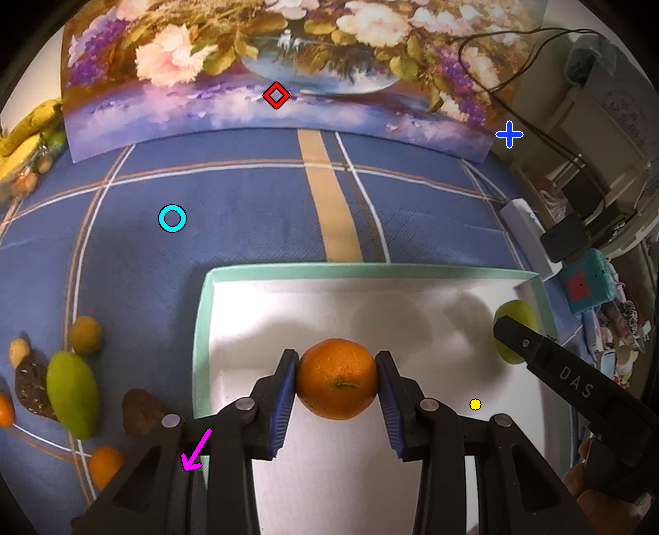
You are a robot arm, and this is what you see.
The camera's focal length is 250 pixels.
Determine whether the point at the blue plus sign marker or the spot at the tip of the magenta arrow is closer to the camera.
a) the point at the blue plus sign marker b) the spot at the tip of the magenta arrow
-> b
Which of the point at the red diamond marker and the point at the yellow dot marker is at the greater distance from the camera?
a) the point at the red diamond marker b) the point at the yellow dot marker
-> a
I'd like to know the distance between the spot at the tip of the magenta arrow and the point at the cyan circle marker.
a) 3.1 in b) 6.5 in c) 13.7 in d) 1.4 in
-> b
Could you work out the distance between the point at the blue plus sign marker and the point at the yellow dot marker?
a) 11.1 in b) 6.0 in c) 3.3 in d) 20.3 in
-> d
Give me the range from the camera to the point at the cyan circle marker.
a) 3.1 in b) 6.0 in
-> b
